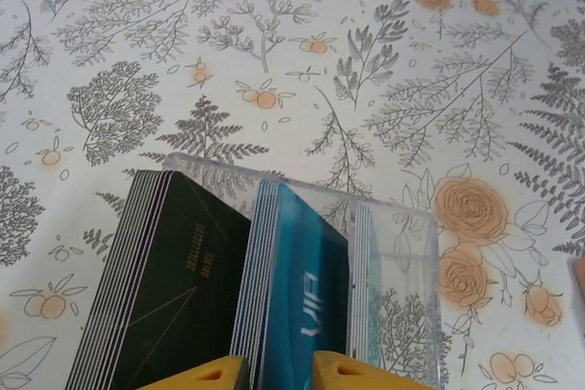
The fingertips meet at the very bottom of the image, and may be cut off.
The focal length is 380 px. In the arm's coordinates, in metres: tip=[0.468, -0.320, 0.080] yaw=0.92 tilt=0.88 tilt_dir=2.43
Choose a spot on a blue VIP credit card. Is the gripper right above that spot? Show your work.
Blue VIP credit card: pixel (300, 309)
Going straight down, the gripper lands at: (277, 377)
Error right in the image ≈ 0.008 m
Error up in the image ≈ 0.020 m
Image right, in the arm's axes = (cos(yaw), sin(yaw)) = (cos(0.92), sin(0.92)) = (0.606, 0.796)
Image up, in the arm's axes = (-sin(yaw), cos(yaw)) = (-0.796, 0.606)
Move = error right * image right + error up * image up = 0.008 * (0.606, 0.796) + 0.020 * (-0.796, 0.606) = (-0.011, 0.018) m
Target = tip + move = (0.468, -0.320) + (-0.011, 0.018) = (0.457, -0.302) m
Length of the move = sqrt((-0.011)^2 + 0.018^2) = 0.021 m
Lined up (within 0.02 m)? 0.021 >= 0.02, so no
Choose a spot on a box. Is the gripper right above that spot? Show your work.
Box: pixel (397, 280)
Going straight down, the gripper lands at: (277, 377)
Error right in the image ≈ 0.060 m
Error up in the image ≈ 0.046 m
Image right, in the arm's axes = (cos(yaw), sin(yaw)) = (cos(0.92), sin(0.92)) = (0.606, 0.796)
Image up, in the arm's axes = (-sin(yaw), cos(yaw)) = (-0.796, 0.606)
Move = error right * image right + error up * image up = 0.060 * (0.606, 0.796) + 0.046 * (-0.796, 0.606) = (0.000, 0.076) m
Target = tip + move = (0.468, -0.320) + (0.000, 0.076) = (0.468, -0.244) m
Length of the move = sqrt(0.000^2 + 0.076^2) = 0.076 m
Lined up (within 0.02 m)? 0.076 >= 0.02, so no
